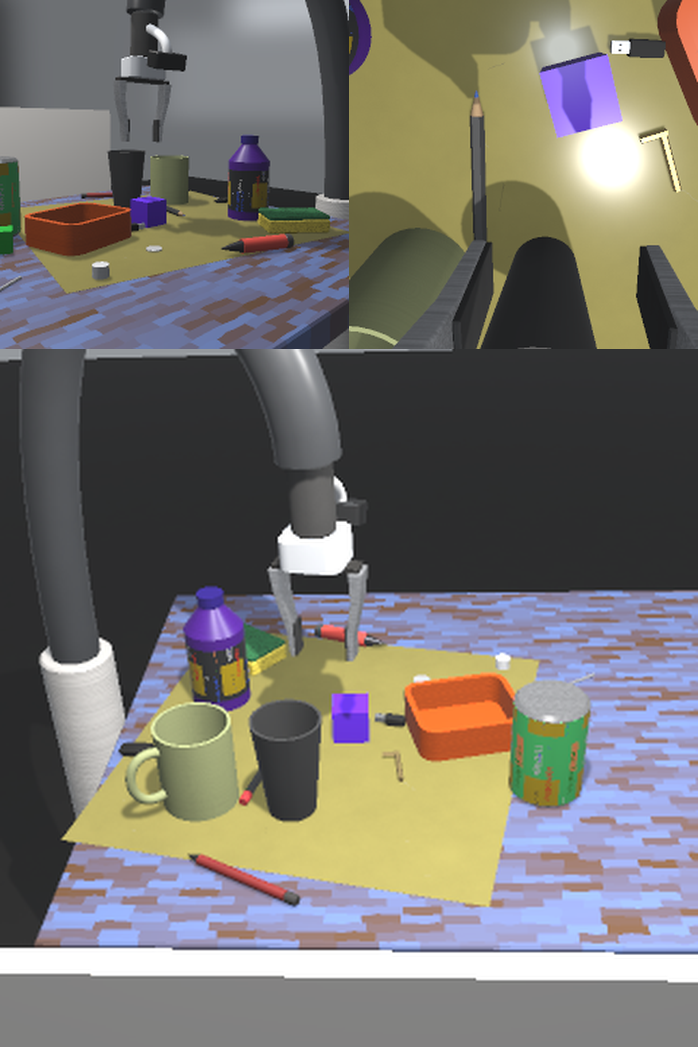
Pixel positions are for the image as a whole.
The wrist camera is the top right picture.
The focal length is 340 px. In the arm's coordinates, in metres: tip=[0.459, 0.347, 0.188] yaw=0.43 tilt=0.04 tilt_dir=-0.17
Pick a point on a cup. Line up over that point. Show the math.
Cup: pixel (539, 324)
Spot straight below the gripper: (561, 153)
Gap right in the picture ≈ -0.011 m
Gap up in the picture ≈ -0.059 m
Picture right, in the arm's axes = (cos(yaw), sin(yaw)) = (cos(0.43), sin(0.43)) = (0.909, 0.417)
Picture up, in the arm's axes = (-sin(yaw), cos(yaw)) = (-0.417, 0.909)
Move = gap right * picture right + gap up * picture up = -0.011 * (0.909, 0.417) + (-0.059) * (-0.417, 0.909) = (0.015, -0.058) m
Target = tip + move = (0.459, 0.347) + (0.015, -0.058) = (0.474, 0.289) m
Length of the move = sqrt(0.015^2 + (-0.058)^2) = 0.060 m
Lined up already (within 0.02 m)? 0.060 >= 0.02, so no
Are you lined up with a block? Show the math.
Block: pixel (581, 93)
Spot straight below the gripper: (561, 153)
Gap right in the picture ≈ 0.010 m
Gap up in the picture ≈ 0.049 m
Picture right, in the arm's axes = (cos(yaw), sin(yaw)) = (cos(0.43), sin(0.43)) = (0.909, 0.417)
Picture up, in the arm's axes = (-sin(yaw), cos(yaw)) = (-0.417, 0.909)
Move = gap right * picture right + gap up * picture up = 0.010 * (0.909, 0.417) + 0.049 * (-0.417, 0.909) = (-0.011, 0.049) m
Target = tip + move = (0.459, 0.347) + (-0.011, 0.049) = (0.448, 0.396) m
Length of the move = sqrt((-0.011)^2 + 0.049^2) = 0.050 m
Lined up (within 0.02 m)? 0.050 >= 0.02, so no
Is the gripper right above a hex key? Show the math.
Hex key: pixel (666, 153)
Spot straight below the gripper: (561, 153)
Gap right in the picture ≈ 0.074 m
Gap up in the picture ≈ 0.002 m
Picture right, in the arm's axes = (cos(yaw), sin(yaw)) = (cos(0.43), sin(0.43)) = (0.909, 0.417)
Picture up, in the arm's axes = (-sin(yaw), cos(yaw)) = (-0.417, 0.909)
Move = gap right * picture right + gap up * picture up = 0.074 * (0.909, 0.417) + 0.002 * (-0.417, 0.909) = (0.066, 0.033) m
Target = tip + move = (0.459, 0.347) + (0.066, 0.033) = (0.525, 0.380) m
Length of the move = sqrt(0.066^2 + 0.033^2) = 0.074 m
Lined up (within 0.02 m)? 0.074 >= 0.02, so no
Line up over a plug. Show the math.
Plug: pixel (639, 47)
Spot straight below the gripper: (561, 153)
Gap right in the picture ≈ 0.049 m
Gap up in the picture ≈ 0.075 m
Picture right, in the arm's axes = (cos(yaw), sin(yaw)) = (cos(0.43), sin(0.43)) = (0.909, 0.417)
Picture up, in the arm's axes = (-sin(yaw), cos(yaw)) = (-0.417, 0.909)
Move = gap right * picture right + gap up * picture up = 0.049 * (0.909, 0.417) + 0.075 * (-0.417, 0.909) = (0.013, 0.089) m
Target = tip + move = (0.459, 0.347) + (0.013, 0.089) = (0.472, 0.436) m
Length of the move = sqrt(0.013^2 + 0.089^2) = 0.090 m
Lined up already (within 0.02 m)? 0.090 >= 0.02, so no
